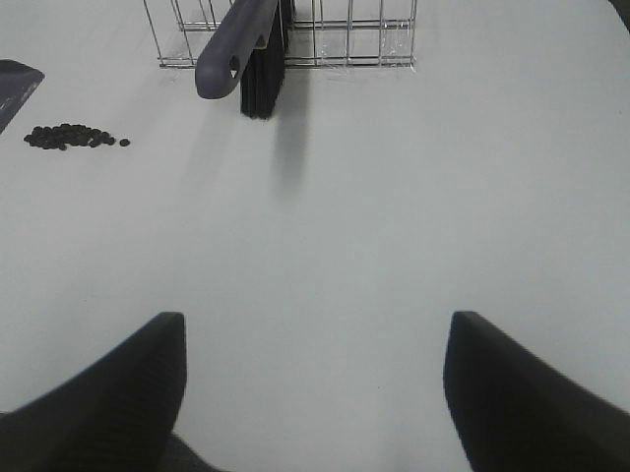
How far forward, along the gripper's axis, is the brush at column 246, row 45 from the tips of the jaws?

0.306 metres

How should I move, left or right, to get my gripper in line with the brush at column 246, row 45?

left

